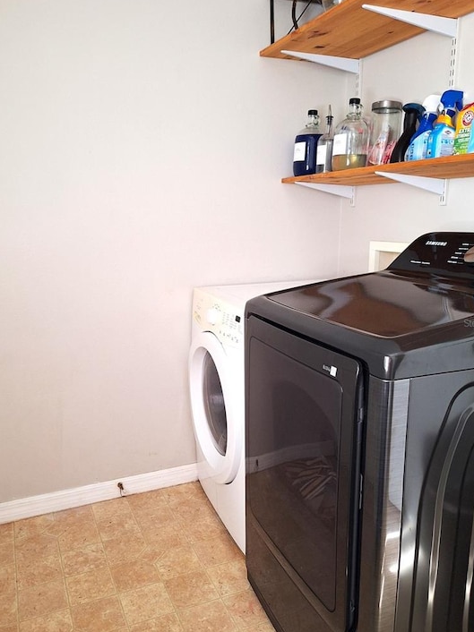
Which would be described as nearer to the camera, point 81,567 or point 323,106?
point 81,567

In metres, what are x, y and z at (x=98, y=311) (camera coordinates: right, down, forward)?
(-0.56, -0.02, 2.16)

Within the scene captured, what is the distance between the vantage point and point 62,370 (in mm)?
2139

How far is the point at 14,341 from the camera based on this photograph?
205 centimetres

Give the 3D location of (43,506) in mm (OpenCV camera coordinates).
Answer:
(-802, 789, 2185)

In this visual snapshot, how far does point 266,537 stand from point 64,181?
1.45 metres

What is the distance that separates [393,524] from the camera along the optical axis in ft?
3.47

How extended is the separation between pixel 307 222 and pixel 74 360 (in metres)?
1.19

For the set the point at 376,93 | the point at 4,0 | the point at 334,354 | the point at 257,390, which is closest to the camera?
the point at 334,354

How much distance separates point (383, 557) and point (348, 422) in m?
0.27

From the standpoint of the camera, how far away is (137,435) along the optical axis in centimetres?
231

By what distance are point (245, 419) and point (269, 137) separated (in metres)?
1.26

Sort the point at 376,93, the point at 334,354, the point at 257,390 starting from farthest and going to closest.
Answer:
the point at 376,93, the point at 257,390, the point at 334,354

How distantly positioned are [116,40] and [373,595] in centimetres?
199

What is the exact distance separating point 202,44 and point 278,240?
853 millimetres

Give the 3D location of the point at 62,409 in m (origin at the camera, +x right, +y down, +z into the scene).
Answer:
(-0.72, 0.38, 2.16)

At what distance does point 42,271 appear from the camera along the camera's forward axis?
6.70 ft

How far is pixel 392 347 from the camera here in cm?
101

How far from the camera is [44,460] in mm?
2169

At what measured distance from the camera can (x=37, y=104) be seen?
1.94 meters

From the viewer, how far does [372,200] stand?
2279mm

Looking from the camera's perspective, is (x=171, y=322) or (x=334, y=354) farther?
(x=171, y=322)

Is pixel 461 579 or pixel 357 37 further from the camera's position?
pixel 357 37
